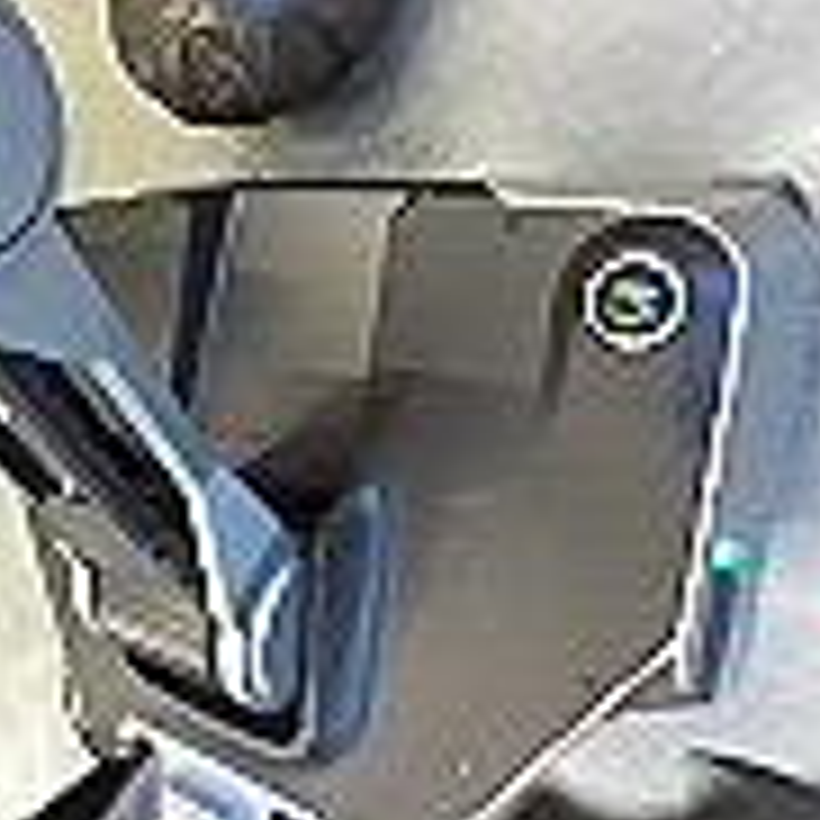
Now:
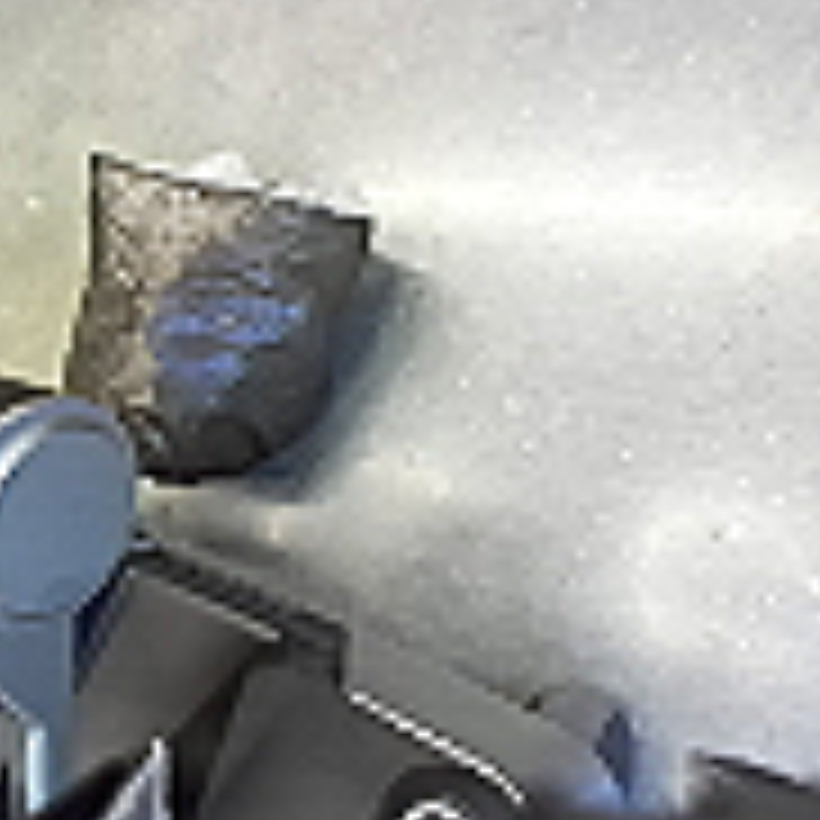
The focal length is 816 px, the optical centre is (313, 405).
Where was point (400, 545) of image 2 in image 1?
[510, 117]
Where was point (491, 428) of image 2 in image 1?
out of view
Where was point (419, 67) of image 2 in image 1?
out of view
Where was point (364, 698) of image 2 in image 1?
[524, 199]
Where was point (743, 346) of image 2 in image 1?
out of view
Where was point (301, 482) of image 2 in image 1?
[391, 94]
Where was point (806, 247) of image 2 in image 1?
out of view
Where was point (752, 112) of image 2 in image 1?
out of view
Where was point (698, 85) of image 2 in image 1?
out of view
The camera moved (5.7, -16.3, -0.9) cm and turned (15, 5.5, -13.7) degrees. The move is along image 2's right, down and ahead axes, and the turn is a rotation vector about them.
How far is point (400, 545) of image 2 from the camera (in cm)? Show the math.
In image 1: (510, 117)
Lens distortion: small
Corrected for the turn = (510, 117) rotated by (-15, -5.5, 13.7) degrees = (455, 384)
Disparity in y = 384 − 545 = -161 px
Pixels from centre = 384 − 405 = -21 px
Depth = (focal length × move down − pixels from centre × move ahead) / disparity = (816 × (-16.3) − (-21) × (-0.9)) / (-161) = (-13300.8 − 18.9) / (-161) = -13319.7 / (-161) = 82.7 cm
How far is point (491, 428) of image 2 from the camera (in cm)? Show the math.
In image 1: out of view, so can't triangulate
Depth ≈ 79.9 cm
